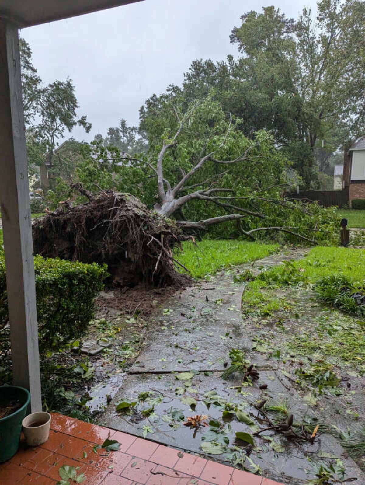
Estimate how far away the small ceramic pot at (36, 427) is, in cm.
175.4
